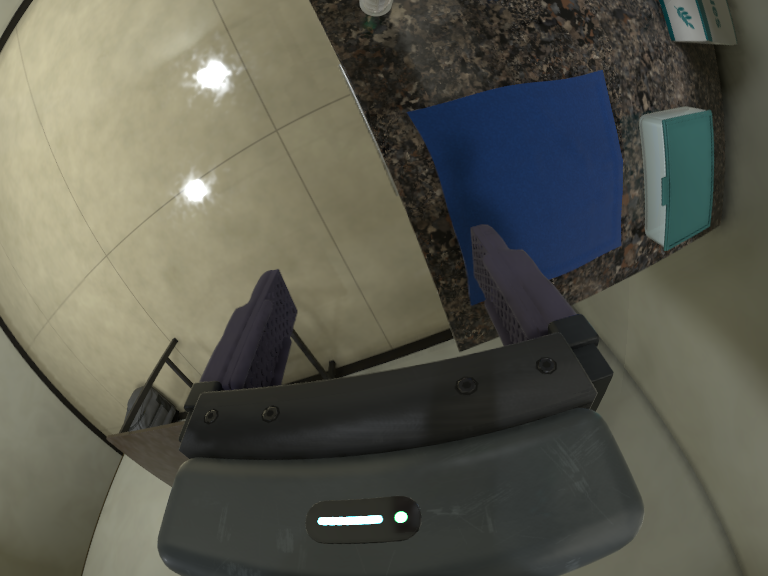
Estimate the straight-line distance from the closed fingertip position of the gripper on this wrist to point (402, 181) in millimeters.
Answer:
193

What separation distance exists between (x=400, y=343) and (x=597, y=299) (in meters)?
0.995

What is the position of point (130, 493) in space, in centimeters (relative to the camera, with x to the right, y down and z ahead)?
(-177.8, 144.1, 132.2)

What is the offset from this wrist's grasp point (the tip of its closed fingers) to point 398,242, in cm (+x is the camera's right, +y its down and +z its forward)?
(6.5, -18.8, 117.8)

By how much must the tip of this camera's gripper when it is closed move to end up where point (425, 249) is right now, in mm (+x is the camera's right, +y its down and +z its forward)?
(51, -36, 204)

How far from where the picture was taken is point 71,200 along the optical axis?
103.0 cm

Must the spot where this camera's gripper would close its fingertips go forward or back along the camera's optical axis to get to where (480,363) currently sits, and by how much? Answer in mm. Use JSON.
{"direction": "back", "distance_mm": 90}

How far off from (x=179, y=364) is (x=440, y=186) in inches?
77.91

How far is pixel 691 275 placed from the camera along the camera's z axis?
499 mm

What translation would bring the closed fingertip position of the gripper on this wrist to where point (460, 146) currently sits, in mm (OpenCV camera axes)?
(82, -138, 140)

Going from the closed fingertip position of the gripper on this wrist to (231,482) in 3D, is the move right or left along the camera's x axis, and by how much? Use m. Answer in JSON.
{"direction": "left", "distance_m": 0.027}

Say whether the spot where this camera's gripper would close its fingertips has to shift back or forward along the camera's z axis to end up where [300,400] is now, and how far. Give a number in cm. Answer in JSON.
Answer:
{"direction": "back", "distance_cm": 8.8}

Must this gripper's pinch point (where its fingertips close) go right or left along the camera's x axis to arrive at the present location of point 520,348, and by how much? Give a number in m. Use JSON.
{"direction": "right", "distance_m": 0.033}

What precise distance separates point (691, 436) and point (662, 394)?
19.4 cm

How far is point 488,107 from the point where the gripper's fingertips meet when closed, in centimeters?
24.1

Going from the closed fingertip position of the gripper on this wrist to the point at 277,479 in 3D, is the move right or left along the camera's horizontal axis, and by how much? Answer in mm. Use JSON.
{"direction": "left", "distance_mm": 17}

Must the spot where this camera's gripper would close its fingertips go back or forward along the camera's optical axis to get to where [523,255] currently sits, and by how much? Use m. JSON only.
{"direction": "back", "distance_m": 0.043}

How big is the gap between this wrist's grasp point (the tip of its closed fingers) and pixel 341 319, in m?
1.393

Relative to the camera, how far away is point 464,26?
0.228 meters

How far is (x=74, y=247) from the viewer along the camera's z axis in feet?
3.823
